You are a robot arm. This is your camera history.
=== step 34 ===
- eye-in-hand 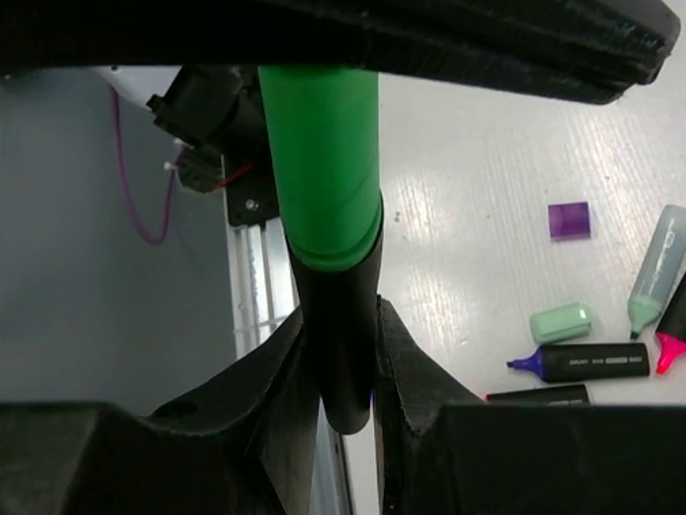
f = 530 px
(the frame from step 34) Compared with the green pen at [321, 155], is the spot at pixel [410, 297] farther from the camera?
Yes.
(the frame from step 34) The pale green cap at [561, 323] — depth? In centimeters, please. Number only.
39.5
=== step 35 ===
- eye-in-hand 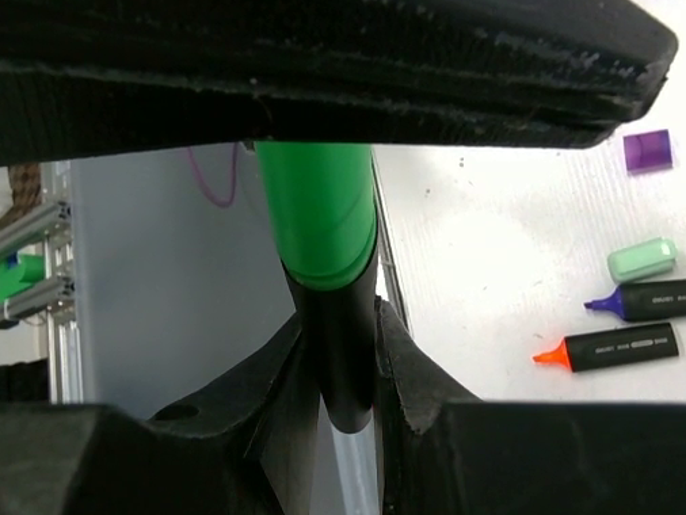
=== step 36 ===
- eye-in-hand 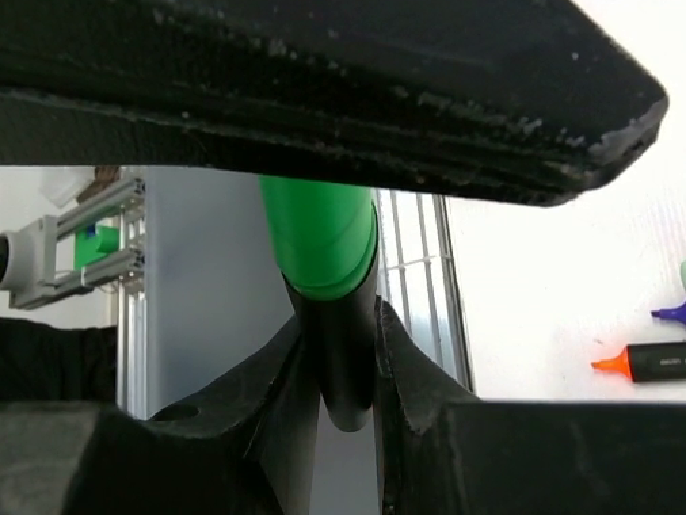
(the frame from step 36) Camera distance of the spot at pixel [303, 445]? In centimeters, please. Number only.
9.6
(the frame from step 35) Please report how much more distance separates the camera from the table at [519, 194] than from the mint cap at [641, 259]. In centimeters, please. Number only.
6.9
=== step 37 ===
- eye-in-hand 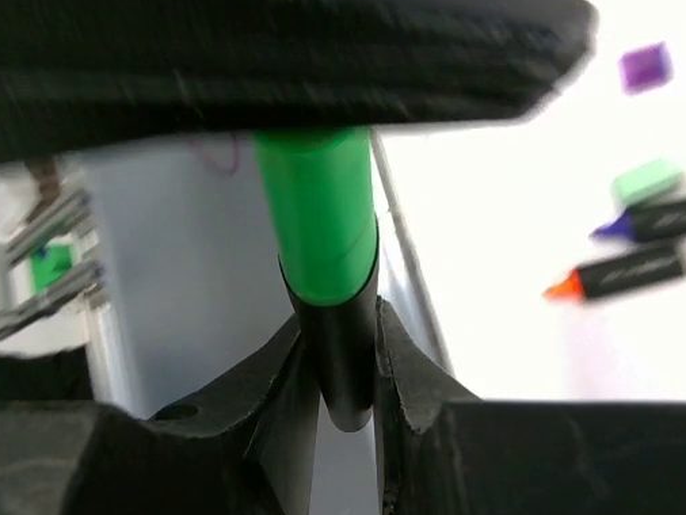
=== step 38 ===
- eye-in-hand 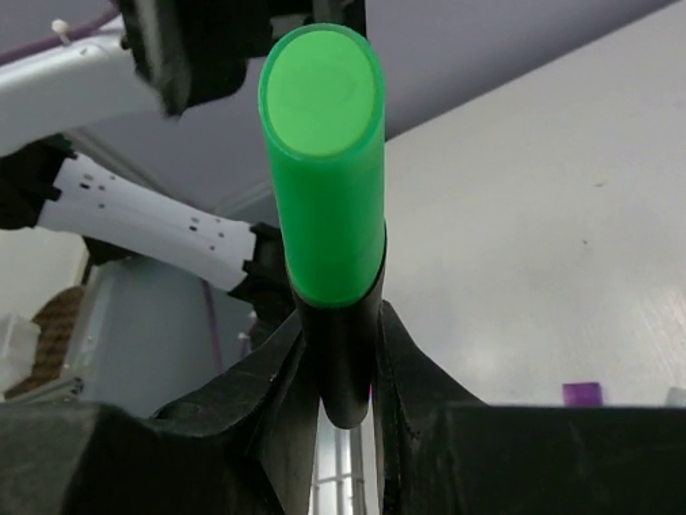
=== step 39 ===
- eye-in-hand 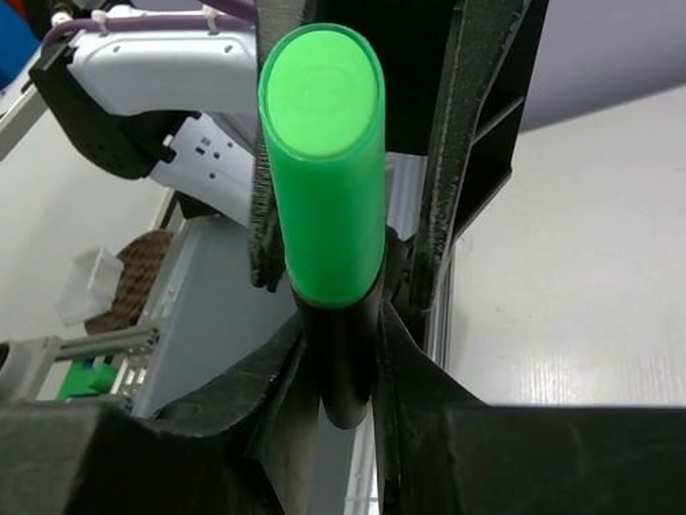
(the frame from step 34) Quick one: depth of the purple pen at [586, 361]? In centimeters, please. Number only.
38.3
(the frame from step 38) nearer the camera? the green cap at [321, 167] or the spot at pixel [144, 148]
green cap at [321, 167]
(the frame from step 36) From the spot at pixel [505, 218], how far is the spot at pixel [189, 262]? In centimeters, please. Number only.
46.9
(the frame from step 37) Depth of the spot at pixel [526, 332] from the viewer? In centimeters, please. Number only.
42.8
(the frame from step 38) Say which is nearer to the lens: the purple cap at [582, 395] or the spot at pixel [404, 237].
purple cap at [582, 395]
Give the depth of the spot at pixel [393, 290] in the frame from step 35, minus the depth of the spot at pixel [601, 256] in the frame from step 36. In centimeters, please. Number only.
9.2
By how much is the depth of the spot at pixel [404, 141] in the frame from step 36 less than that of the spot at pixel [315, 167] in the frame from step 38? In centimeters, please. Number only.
2.2
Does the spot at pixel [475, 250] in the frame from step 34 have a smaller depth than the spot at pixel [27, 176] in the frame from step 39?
Yes.
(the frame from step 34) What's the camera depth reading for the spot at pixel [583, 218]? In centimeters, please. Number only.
40.7
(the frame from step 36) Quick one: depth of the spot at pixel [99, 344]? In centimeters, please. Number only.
96.9
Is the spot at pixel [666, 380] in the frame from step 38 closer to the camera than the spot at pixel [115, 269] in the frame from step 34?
Yes.
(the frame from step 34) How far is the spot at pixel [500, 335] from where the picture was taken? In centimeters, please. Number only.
42.7
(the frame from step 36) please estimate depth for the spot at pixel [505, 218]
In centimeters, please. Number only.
46.5
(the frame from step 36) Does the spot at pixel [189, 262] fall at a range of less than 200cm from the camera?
Yes.
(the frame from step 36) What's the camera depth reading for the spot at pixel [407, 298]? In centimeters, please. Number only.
51.7
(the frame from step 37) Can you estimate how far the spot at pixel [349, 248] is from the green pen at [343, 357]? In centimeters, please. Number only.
3.6
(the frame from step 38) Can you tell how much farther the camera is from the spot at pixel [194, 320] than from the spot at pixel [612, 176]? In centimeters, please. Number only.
26.8
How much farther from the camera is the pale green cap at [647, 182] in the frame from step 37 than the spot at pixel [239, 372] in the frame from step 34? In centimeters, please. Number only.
26.6
